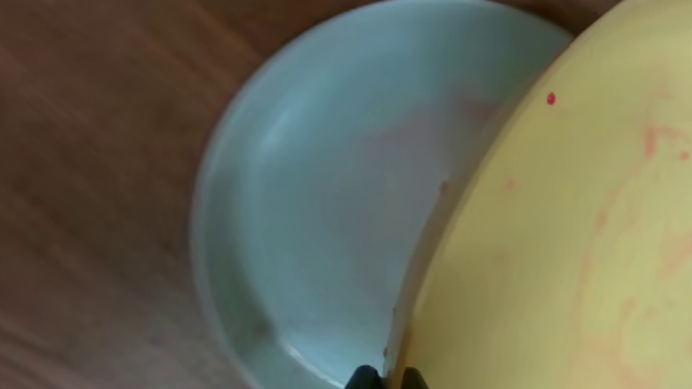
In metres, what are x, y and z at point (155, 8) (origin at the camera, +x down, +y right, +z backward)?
(-0.075, -0.077, -0.206)

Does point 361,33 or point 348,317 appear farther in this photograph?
point 348,317

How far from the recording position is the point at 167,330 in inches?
8.69

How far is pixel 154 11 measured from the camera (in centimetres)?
20.6

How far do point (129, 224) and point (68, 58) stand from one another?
0.07 meters

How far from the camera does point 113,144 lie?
21.3 centimetres

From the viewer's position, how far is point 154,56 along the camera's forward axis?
0.681 ft

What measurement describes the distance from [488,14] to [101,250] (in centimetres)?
19.1

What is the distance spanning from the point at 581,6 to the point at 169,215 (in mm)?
194

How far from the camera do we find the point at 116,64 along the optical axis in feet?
0.69

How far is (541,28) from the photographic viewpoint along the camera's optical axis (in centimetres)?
18.8

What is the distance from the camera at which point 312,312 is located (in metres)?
0.21

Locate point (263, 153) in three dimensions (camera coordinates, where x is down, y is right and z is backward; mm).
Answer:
(-17, -33, -201)

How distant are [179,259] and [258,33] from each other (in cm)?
10.2

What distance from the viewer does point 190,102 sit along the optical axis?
0.684ft

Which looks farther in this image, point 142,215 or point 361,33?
point 142,215

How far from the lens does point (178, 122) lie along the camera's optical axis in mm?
210

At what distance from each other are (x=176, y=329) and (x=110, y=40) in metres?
0.13

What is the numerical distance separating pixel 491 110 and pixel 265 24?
0.327ft

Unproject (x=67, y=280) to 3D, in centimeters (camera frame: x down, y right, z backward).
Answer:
(3.9, -12.3, -22.2)
